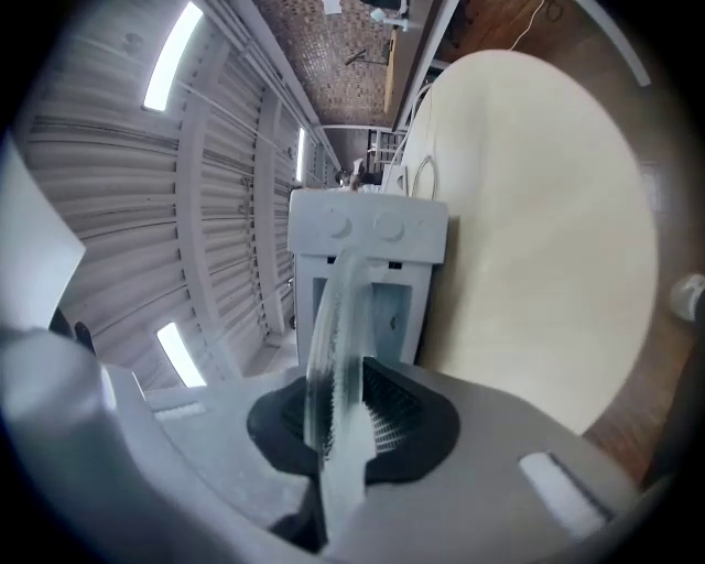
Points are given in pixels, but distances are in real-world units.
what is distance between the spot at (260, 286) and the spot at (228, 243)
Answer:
~1179 mm
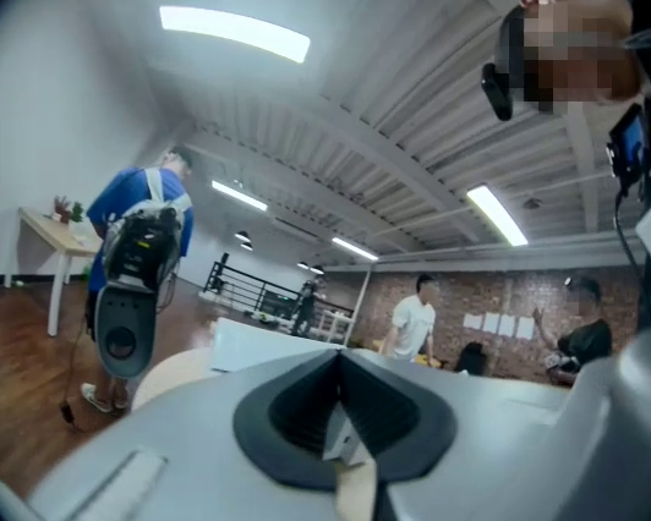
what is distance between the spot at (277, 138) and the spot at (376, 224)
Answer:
~2245 mm
